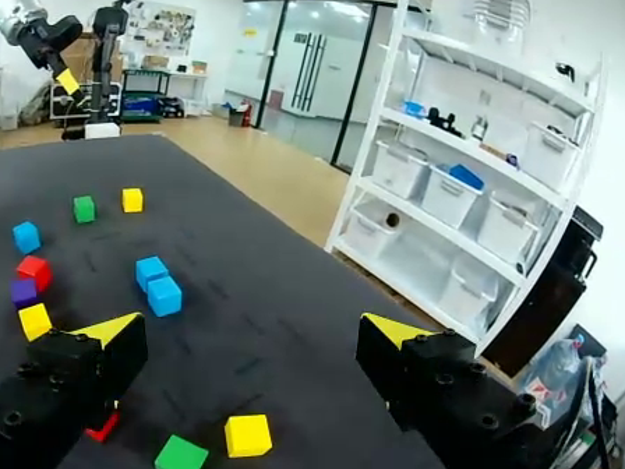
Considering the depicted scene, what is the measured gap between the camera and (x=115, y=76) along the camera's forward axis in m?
2.56

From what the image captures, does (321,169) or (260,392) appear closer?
(260,392)

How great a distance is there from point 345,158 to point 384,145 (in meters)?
2.17

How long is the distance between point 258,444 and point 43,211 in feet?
1.53

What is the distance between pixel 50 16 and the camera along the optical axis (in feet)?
5.41

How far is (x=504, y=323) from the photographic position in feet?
4.09

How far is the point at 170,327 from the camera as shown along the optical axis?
27.8cm

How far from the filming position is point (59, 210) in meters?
0.35

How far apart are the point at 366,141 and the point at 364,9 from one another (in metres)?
2.49

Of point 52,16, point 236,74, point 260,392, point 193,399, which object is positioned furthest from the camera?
point 236,74

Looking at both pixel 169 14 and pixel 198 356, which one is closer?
pixel 198 356

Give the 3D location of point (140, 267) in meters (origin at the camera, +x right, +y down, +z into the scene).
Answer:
(-0.195, 0.041, 0.296)

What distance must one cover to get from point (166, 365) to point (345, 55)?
146.91 inches

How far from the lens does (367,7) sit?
8.884 ft

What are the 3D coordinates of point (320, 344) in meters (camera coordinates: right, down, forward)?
(0.012, 0.129, 0.332)

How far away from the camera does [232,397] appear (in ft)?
0.78

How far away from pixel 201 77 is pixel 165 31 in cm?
97.2

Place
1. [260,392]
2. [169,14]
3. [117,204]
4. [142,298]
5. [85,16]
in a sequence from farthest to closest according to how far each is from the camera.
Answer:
[169,14]
[85,16]
[117,204]
[142,298]
[260,392]

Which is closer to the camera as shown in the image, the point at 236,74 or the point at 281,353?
the point at 281,353

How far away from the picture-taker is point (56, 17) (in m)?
1.72

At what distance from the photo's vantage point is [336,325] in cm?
36.6

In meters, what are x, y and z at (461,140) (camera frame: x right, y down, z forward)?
(0.752, -0.441, 1.277)

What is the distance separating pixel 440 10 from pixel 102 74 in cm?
257.0
